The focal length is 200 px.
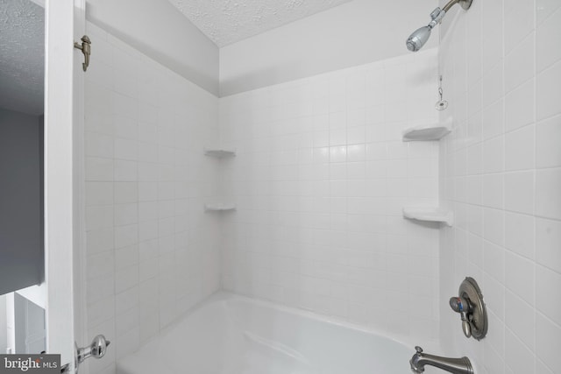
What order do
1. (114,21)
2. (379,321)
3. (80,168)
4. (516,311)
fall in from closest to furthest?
(516,311), (80,168), (114,21), (379,321)

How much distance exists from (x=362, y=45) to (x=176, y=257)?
1.76m

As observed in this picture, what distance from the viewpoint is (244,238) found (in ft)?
5.26

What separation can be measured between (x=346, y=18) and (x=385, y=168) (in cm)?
98

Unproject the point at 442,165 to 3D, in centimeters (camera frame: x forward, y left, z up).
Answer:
(104, -83, 11)

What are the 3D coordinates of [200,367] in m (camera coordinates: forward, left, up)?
(1.23, 0.48, -1.09)

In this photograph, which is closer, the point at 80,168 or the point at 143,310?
the point at 80,168

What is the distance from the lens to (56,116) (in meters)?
0.50

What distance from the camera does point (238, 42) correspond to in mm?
1626

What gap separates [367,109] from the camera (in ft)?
4.07

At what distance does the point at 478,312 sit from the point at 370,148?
2.86ft

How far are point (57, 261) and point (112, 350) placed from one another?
77 cm

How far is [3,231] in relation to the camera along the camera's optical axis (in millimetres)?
494

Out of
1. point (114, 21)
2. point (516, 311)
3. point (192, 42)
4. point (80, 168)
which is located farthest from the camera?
point (192, 42)

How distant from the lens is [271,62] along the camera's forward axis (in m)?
1.51

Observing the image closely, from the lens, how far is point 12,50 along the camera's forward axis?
0.55 meters

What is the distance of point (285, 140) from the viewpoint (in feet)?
4.80

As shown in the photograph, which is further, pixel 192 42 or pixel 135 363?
pixel 192 42

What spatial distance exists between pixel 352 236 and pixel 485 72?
956mm

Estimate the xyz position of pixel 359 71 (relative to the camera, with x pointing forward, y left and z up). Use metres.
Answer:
(1.26, -0.49, 0.71)

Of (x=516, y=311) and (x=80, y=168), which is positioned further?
(x=80, y=168)

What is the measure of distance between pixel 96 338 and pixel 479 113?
1334 millimetres

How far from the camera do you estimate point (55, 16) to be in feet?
1.68
